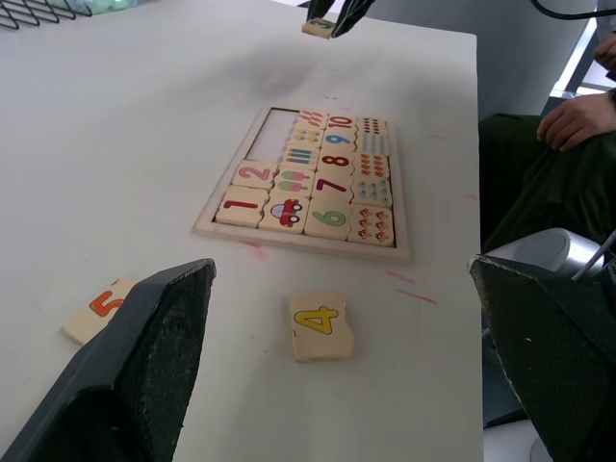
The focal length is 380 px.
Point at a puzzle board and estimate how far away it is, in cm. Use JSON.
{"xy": [299, 241], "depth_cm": 23.1}
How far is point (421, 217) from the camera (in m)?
0.27
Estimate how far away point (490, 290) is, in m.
0.09
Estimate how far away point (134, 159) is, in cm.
29.2
